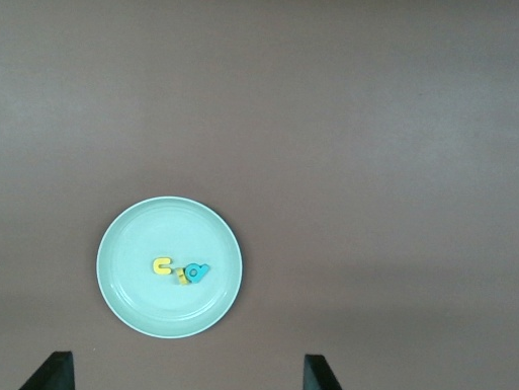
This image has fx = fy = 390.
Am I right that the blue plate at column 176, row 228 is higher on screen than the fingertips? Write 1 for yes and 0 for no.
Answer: 1
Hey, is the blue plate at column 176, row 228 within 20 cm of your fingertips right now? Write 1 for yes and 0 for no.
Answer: 0
